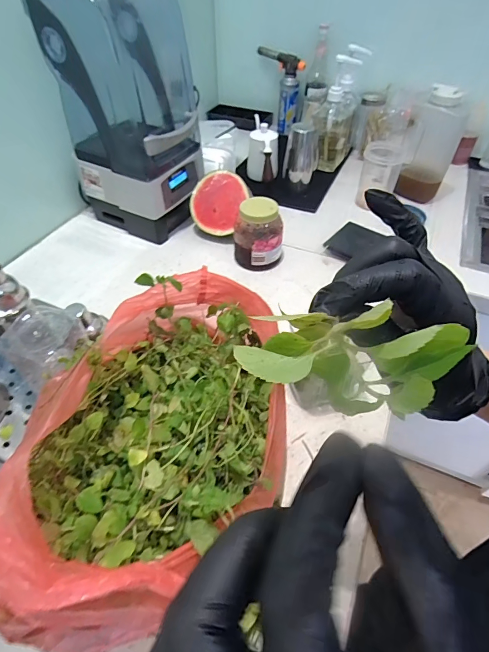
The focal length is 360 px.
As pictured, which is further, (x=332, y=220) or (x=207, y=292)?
(x=332, y=220)

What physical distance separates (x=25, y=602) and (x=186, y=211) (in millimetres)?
783

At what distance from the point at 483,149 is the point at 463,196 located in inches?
10.01

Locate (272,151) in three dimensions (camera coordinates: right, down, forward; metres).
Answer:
(0.074, -0.462, 0.958)

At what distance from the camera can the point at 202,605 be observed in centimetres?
8.7

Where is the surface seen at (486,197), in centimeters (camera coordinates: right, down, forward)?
(74.5, -39.6, 111.5)

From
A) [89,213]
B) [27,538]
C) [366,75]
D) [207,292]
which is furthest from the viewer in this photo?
[366,75]

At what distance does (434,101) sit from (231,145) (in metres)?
0.521

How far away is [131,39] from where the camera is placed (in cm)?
73.6

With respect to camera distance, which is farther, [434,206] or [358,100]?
[358,100]

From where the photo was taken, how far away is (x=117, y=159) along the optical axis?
753 millimetres

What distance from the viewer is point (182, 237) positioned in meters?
0.876

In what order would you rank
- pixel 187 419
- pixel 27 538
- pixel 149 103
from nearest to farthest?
1. pixel 27 538
2. pixel 187 419
3. pixel 149 103

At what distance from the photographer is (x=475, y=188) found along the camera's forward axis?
3.628ft

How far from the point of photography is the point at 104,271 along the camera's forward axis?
0.800 meters

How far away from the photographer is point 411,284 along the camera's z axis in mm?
170

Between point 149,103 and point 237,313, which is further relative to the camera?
point 149,103

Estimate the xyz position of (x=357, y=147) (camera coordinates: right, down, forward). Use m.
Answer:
(0.379, -0.597, 1.215)

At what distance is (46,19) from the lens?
1.969 feet

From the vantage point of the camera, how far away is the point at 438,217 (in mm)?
961

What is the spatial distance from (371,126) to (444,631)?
129.4cm

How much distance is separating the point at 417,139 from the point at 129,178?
0.816m

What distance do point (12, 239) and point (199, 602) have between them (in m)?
1.081
